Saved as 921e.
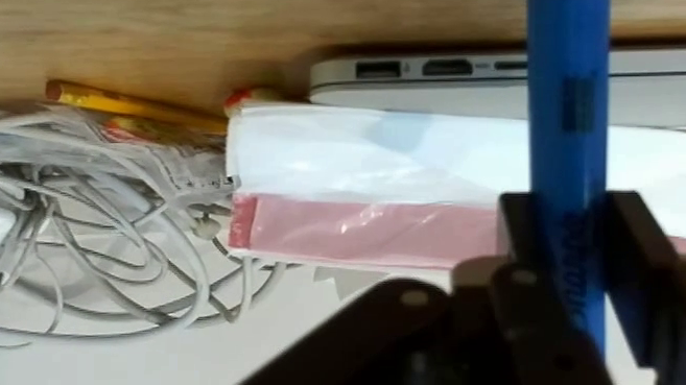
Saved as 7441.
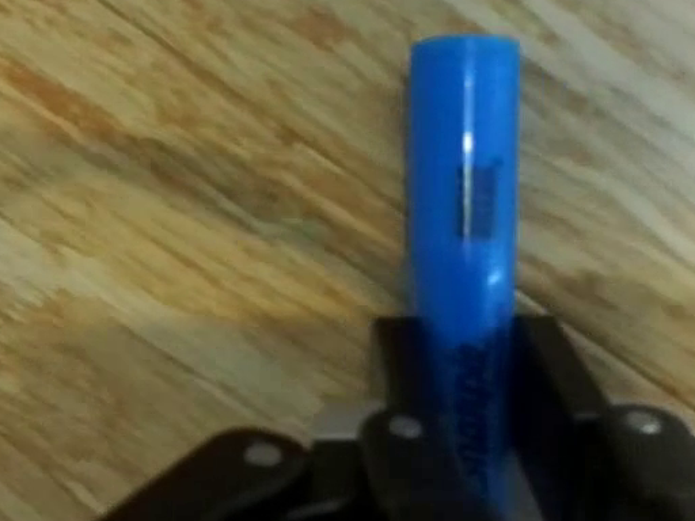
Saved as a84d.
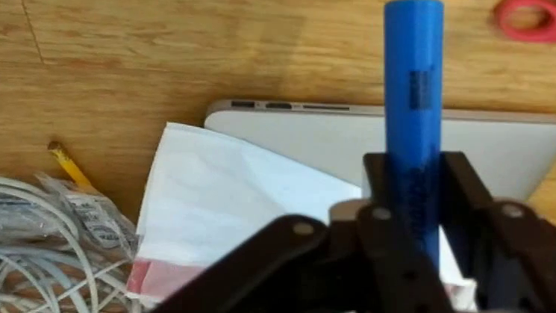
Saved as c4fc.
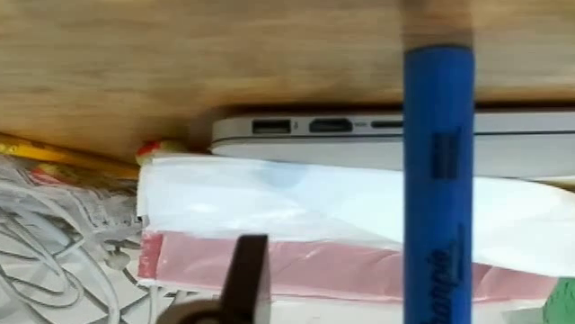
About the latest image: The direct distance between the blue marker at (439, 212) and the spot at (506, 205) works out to 6.1 in.
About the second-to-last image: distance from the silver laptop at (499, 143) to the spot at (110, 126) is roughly 9.0 in
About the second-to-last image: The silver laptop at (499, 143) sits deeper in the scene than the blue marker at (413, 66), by 6.5 in.
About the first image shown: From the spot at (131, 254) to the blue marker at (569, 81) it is 13.8 in.
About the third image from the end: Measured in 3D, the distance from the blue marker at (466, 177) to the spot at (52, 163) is 3.3 in.
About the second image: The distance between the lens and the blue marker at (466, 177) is 6.3 in.
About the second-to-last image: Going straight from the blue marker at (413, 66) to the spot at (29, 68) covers 8.5 in.
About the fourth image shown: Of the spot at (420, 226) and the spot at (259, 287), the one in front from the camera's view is the spot at (259, 287).
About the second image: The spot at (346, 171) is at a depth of 7.2 in.
